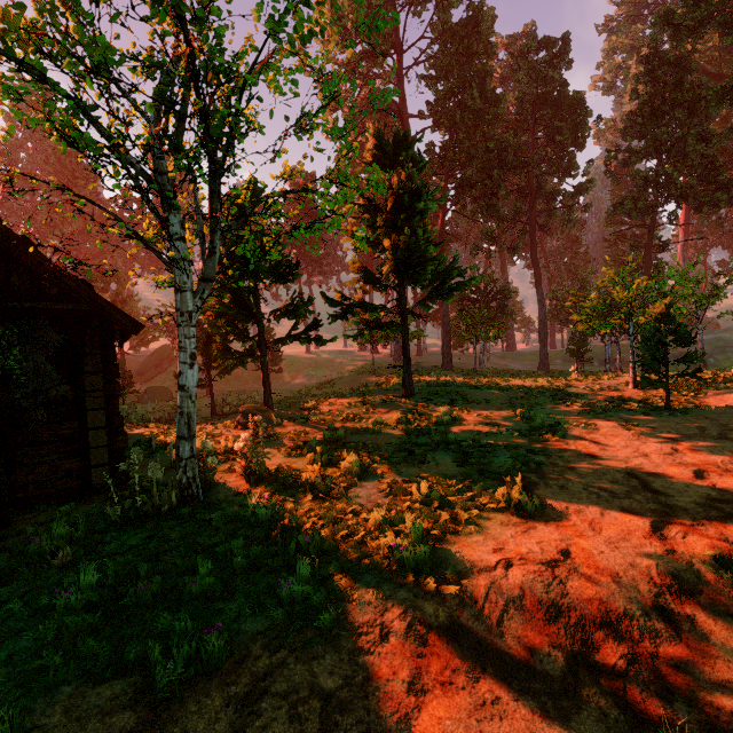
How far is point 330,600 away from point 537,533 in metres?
3.12

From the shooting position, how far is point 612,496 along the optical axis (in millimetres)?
6379

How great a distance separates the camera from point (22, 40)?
3.03 metres

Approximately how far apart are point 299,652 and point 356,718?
0.75 meters

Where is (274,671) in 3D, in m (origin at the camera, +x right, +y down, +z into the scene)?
(-0.81, 2.69, 3.23)

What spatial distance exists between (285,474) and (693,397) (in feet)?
49.7

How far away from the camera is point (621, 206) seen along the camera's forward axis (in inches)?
1192

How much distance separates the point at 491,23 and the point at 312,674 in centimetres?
4891

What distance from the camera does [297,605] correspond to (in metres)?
3.89

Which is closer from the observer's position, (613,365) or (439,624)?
(439,624)

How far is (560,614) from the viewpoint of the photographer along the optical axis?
395cm

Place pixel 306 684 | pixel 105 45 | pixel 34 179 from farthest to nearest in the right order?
pixel 34 179
pixel 105 45
pixel 306 684

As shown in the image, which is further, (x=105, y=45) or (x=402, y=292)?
(x=402, y=292)

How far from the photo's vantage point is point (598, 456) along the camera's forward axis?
8.52 m

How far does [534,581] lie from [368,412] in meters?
9.98

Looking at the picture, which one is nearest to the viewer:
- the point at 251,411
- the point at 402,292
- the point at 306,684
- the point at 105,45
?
the point at 306,684

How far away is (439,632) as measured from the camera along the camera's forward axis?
3.70m

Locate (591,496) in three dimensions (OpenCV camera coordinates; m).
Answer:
(3.96, 2.28, 6.44)

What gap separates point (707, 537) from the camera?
195 inches

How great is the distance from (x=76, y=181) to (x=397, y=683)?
67.2m

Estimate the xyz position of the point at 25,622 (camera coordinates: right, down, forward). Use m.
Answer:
(-3.67, 2.76, 3.95)

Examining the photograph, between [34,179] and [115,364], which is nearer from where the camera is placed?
[34,179]

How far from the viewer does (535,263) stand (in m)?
32.5
